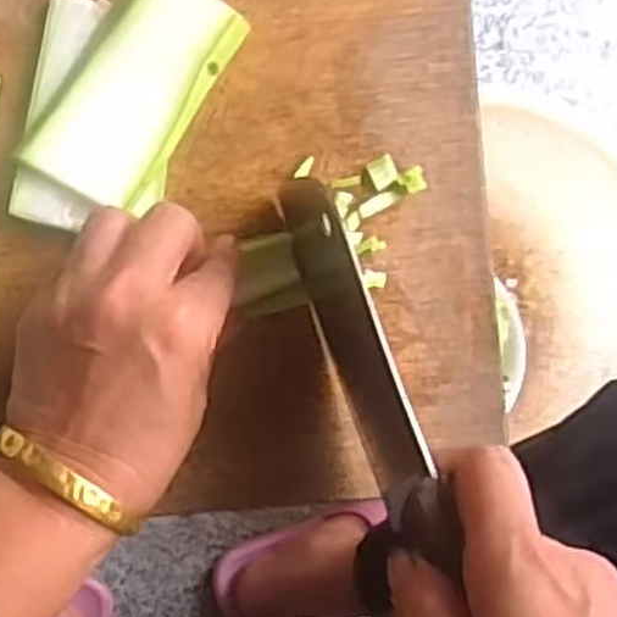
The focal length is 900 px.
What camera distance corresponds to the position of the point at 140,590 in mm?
724

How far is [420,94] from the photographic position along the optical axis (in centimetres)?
39.8

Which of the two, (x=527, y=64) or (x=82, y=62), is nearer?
(x=82, y=62)

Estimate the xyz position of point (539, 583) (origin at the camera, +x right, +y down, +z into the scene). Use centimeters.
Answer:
(6.1, 7.5, 25.4)

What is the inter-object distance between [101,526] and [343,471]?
0.121 metres

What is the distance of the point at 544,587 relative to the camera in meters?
0.253

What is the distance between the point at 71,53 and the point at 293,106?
0.094 m

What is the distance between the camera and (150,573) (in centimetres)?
72.9

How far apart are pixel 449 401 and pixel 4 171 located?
20.5 cm

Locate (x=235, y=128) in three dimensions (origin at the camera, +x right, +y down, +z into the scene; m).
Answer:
(-0.032, -0.074, 0.385)

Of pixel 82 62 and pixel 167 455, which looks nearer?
pixel 167 455

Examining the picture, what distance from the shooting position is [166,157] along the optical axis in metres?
0.363

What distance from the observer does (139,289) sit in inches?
11.62

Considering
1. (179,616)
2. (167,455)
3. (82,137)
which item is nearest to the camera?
(167,455)

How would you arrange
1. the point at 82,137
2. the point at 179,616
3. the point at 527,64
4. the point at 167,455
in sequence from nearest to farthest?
the point at 167,455, the point at 82,137, the point at 179,616, the point at 527,64

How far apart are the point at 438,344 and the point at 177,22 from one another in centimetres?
16.6

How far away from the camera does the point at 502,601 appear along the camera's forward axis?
0.840 feet

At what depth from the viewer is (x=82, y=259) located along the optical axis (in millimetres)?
308

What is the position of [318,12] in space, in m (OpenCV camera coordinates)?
(0.002, -0.122, 0.395)

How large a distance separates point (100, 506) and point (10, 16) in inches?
8.40

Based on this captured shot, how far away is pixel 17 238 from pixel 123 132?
6.1 cm

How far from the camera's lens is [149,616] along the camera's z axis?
0.720 metres

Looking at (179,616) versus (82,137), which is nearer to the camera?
(82,137)
